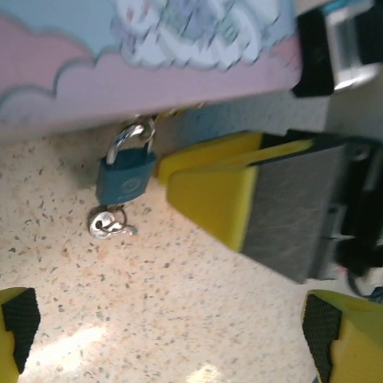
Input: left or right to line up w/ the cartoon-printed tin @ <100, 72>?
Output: Going by the photo, left.
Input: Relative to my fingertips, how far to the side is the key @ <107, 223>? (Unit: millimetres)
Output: I'd say 31 mm to the left.
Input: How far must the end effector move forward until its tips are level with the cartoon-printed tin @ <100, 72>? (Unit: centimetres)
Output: Something like 0.7 cm.
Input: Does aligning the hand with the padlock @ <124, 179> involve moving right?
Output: no
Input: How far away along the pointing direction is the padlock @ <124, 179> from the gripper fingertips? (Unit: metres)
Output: 0.055 m forward.
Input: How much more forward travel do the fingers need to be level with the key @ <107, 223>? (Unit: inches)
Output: The key @ <107, 223> is 2.6 in ahead.
